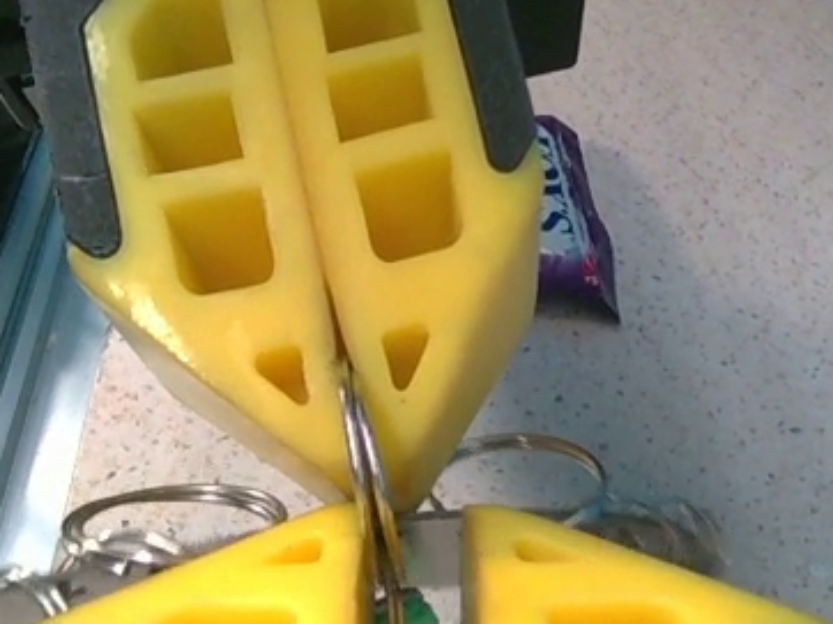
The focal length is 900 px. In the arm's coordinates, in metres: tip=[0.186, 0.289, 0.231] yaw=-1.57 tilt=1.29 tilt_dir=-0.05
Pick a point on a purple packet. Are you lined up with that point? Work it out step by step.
Purple packet: at (578, 277)
Going straight down, the gripper lands at: (419, 551)
Gap right in the picture ≈ 0.109 m
Gap up in the picture ≈ 0.237 m
Picture right, in the arm's axes = (cos(yaw), sin(yaw)) = (cos(-1.57), sin(-1.57)) = (0.001, -1.000)
Picture up, in the arm's axes = (-sin(yaw), cos(yaw)) = (1.000, 0.001)
Move = gap right * picture right + gap up * picture up = 0.109 * (0.001, -1.000) + 0.237 * (1.000, 0.001) = (0.237, -0.109) m
Goal = tip + move = (0.186, 0.289) + (0.237, -0.109) = (0.423, 0.180) m
Distance to move = sqrt(0.237^2 + (-0.109)^2) = 0.261 m
Lined up (within 0.02 m)? 0.261 >= 0.02, so no
